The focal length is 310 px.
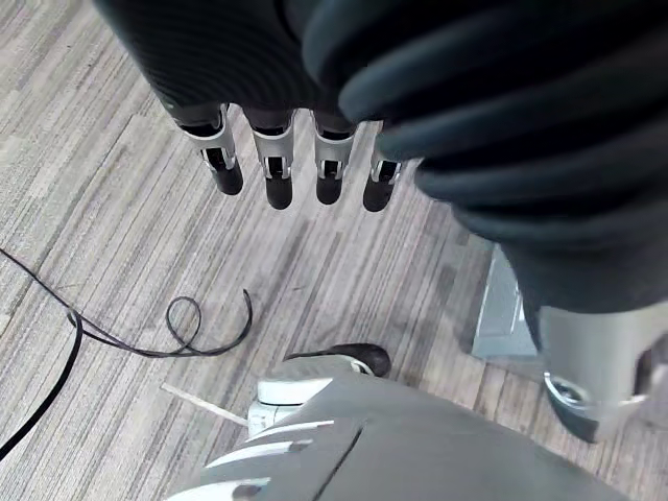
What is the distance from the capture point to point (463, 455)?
0.500 ft

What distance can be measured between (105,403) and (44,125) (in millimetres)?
589

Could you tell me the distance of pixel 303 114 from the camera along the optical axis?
0.718 metres

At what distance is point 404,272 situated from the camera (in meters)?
0.634

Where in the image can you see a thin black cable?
[189,325]

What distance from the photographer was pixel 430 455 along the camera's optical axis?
0.504 feet

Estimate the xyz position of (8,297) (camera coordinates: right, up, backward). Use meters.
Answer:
(-0.599, -0.069, -0.561)

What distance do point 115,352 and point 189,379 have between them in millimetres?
139

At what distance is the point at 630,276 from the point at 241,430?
597 mm

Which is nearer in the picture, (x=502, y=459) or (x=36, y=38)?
(x=502, y=459)

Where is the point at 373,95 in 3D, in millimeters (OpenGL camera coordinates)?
(6, 33, -63)

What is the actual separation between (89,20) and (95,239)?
570 mm

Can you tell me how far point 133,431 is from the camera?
0.523m

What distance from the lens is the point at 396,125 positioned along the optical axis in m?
0.068

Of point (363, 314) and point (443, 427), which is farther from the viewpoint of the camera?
point (363, 314)

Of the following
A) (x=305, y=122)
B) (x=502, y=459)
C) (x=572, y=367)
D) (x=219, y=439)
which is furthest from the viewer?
(x=305, y=122)

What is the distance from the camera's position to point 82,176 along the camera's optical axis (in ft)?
2.090

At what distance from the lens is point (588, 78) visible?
0.160ft
